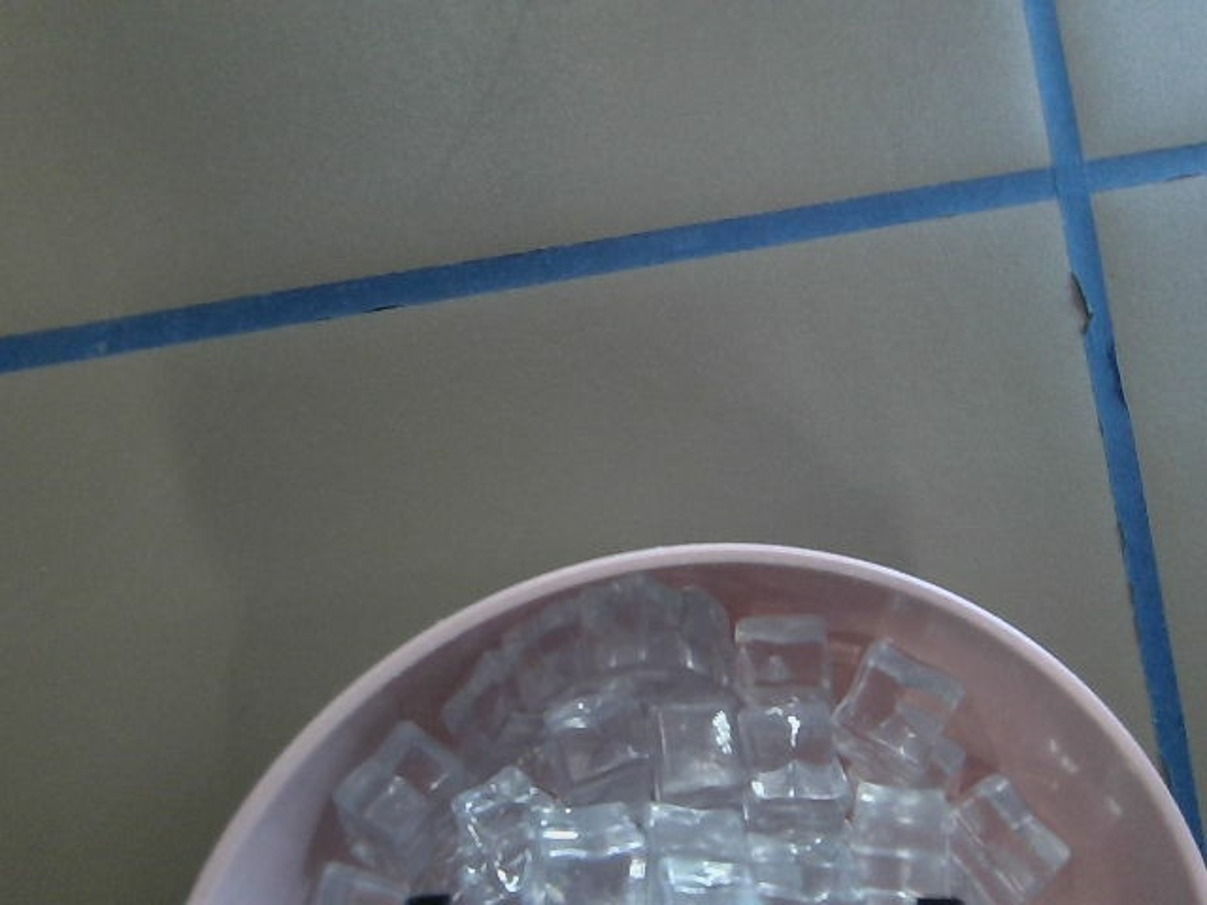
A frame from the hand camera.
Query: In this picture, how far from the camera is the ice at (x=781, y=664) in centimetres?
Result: 20.6 cm
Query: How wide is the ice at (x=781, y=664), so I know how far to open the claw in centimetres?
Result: 2.2 cm
